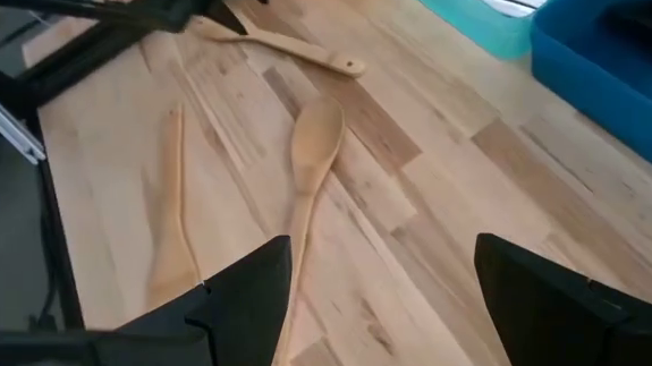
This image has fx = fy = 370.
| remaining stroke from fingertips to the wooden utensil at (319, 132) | 32 cm. |
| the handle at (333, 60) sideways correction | 4 cm left. |
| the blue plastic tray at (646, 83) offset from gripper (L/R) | 27 cm right. |
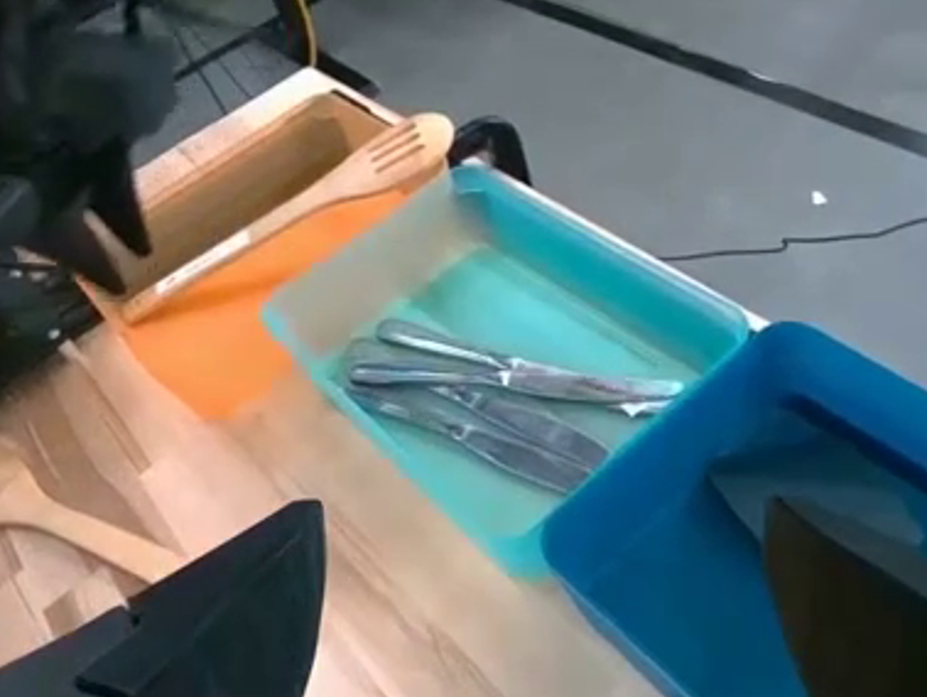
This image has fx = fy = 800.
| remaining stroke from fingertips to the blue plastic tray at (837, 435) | 30 cm. |
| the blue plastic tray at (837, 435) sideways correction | 18 cm right. |
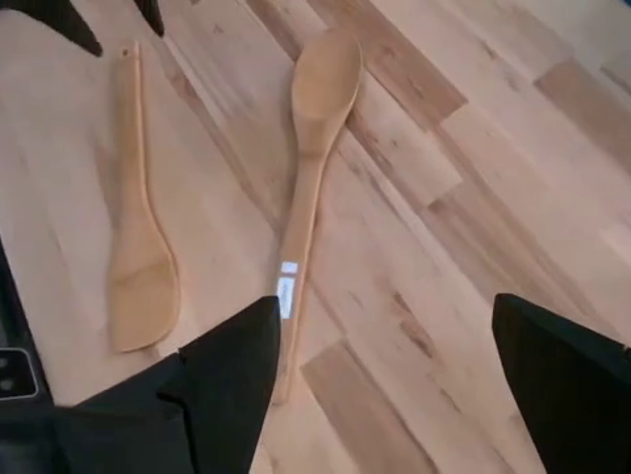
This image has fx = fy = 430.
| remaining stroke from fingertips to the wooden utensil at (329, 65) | 30 cm. |
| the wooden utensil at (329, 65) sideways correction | 3 cm left. |
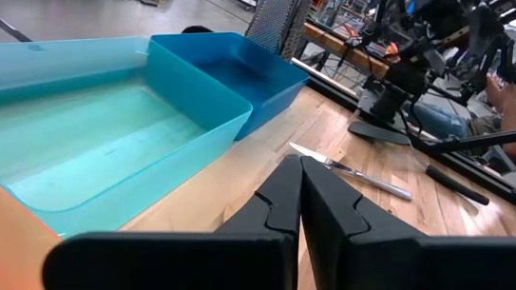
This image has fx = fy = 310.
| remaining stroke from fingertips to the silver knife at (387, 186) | 28 cm. |
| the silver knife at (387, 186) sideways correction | 15 cm right. |
